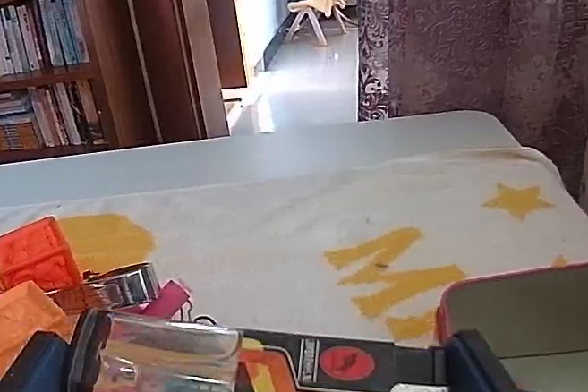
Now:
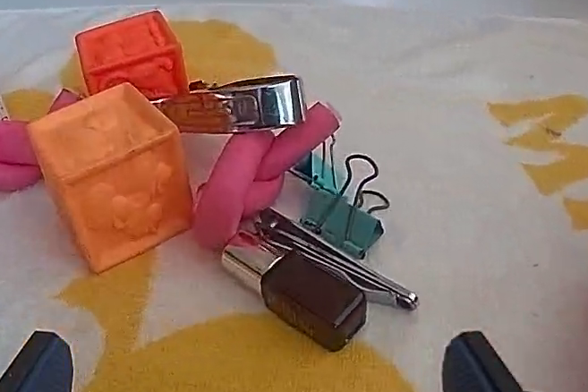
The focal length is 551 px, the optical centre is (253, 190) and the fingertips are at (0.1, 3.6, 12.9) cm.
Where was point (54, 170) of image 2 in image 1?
out of view
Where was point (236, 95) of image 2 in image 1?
[107, 284]
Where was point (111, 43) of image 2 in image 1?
[18, 247]
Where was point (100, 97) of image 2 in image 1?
[12, 292]
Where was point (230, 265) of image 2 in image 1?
out of view
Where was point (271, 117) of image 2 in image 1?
[137, 297]
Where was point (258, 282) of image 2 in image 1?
out of view
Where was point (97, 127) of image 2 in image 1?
[9, 316]
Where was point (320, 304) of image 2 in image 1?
out of view
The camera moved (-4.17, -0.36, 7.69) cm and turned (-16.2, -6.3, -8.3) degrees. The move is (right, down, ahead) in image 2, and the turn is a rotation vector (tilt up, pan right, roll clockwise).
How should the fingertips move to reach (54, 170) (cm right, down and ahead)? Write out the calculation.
In image 1: out of view, so can't triangulate
Depth: about 20.4 cm
Right of the camera: about -7.7 cm
Down from the camera: about -0.8 cm
Offset = (right, down, depth) - fingertips = (-7.7, -0.8, 20.4) - (0.1, 3.6, 12.9) = (-7.8, -4.4, 7.5) cm
Would closing now pinch that exact spot? no
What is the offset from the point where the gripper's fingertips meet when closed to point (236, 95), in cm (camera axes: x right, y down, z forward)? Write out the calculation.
In image 1: (107, 284)
Lens distortion: too large to triangulate
Depth: about 22.2 cm
Right of the camera = (x - centre x) * depth / focal length = (236 - 253) * 22.2 / 551 = -0.7 cm
Down from the camera = (y - centre y) * depth / focal length = (95 - 190) * 22.2 / 551 = -3.8 cm
Offset = (right, down, depth) - fingertips = (-0.7, -3.8, 22.2) - (0.1, 3.6, 12.9) = (-0.8, -7.4, 9.3) cm
Would closing now pinch that exact spot? no
